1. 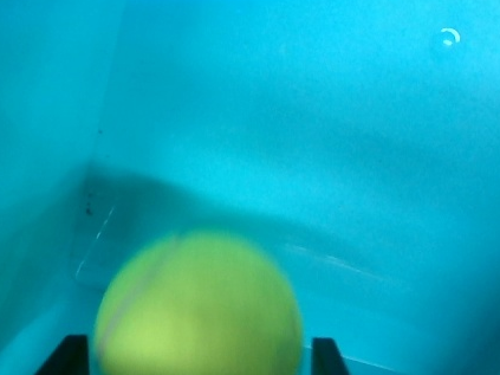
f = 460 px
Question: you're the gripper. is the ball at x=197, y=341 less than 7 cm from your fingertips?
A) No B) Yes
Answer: B

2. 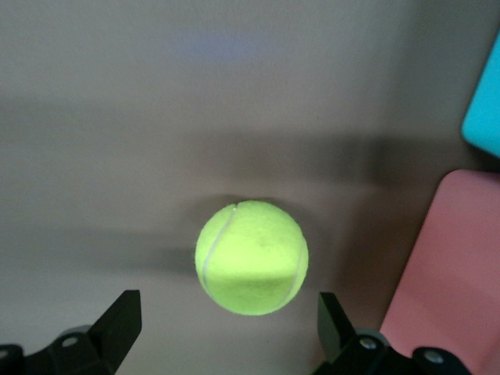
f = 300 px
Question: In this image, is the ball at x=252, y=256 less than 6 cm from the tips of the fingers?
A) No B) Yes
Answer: B

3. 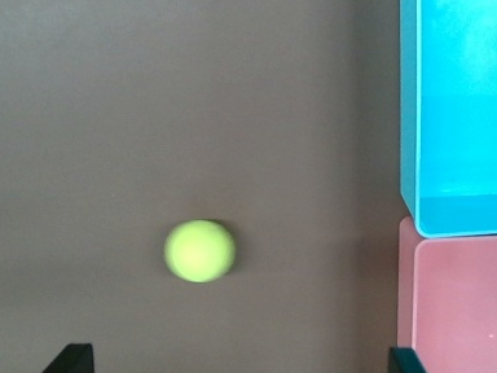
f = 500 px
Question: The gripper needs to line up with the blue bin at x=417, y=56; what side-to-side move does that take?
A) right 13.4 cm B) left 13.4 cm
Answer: A

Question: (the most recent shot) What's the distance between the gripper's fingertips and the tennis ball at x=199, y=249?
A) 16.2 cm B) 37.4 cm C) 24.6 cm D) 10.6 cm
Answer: B

